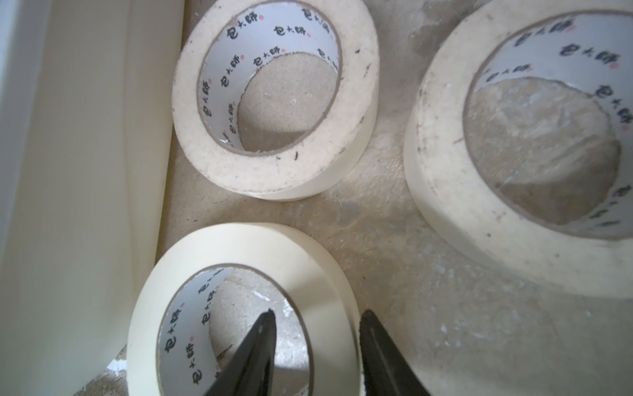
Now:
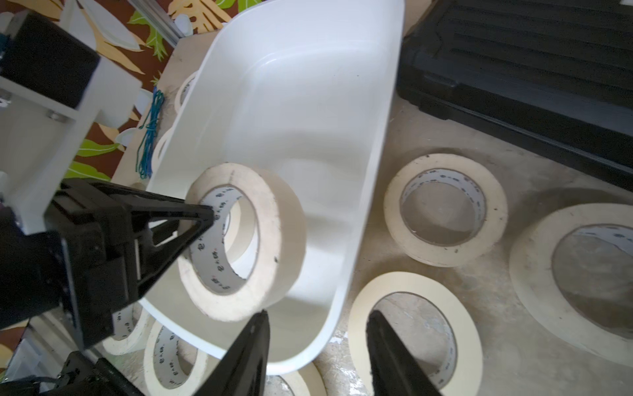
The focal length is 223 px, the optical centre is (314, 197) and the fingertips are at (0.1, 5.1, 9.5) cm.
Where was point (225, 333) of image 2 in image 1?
out of view
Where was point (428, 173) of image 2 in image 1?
[244, 24]
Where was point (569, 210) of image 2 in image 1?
[485, 11]
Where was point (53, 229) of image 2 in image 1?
out of view
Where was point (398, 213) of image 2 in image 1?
[194, 113]
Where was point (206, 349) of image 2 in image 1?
out of view
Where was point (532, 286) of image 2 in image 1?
[434, 186]
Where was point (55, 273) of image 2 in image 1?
out of view
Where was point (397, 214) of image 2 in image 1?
[192, 116]
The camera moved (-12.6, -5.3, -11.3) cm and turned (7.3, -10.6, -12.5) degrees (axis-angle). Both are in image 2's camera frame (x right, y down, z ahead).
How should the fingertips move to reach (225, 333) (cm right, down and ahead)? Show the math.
Same point in image 1: out of view, so can't triangulate
Estimated depth ≈ 24.8 cm
Right of the camera ≈ -10.0 cm
Down from the camera ≈ 14.2 cm
From the fingertips = (right, down, depth) - fingertips = (-10.0, 14.2, 24.8) - (0.1, 5.1, 9.5) = (-10.1, 9.1, 15.3) cm
Between the fingers? no
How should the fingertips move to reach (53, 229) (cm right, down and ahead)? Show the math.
Same point in image 1: out of view, so can't triangulate
Estimated depth ≈ 10.3 cm
Right of the camera = (x - centre x) * depth / focal length = (53 - 314) * 10.3 / 223 = -12.1 cm
Down from the camera = (y - centre y) * depth / focal length = (229 - 197) * 10.3 / 223 = 1.5 cm
From the fingertips = (right, down, depth) - fingertips = (-12.1, 1.5, 10.3) - (0.1, 5.1, 9.5) = (-12.2, -3.6, 0.8) cm
Between the fingers? no
